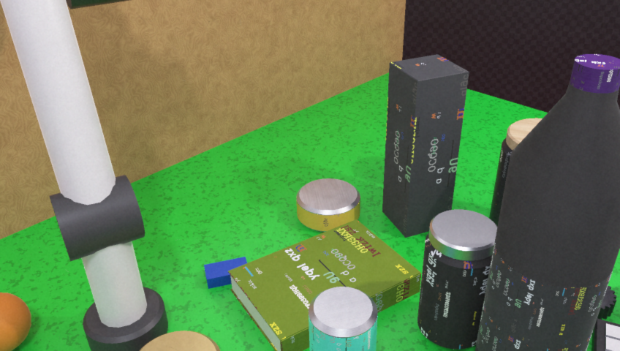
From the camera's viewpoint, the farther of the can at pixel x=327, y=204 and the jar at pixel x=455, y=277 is the can.
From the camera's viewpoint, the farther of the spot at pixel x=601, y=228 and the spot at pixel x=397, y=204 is the spot at pixel x=397, y=204.
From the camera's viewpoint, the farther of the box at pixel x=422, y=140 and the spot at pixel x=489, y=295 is the box at pixel x=422, y=140.
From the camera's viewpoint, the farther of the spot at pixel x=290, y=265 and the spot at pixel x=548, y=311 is the spot at pixel x=290, y=265.
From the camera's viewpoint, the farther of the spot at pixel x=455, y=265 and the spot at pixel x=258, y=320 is the spot at pixel x=258, y=320.
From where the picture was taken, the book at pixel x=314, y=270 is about 62.4 centimeters away.
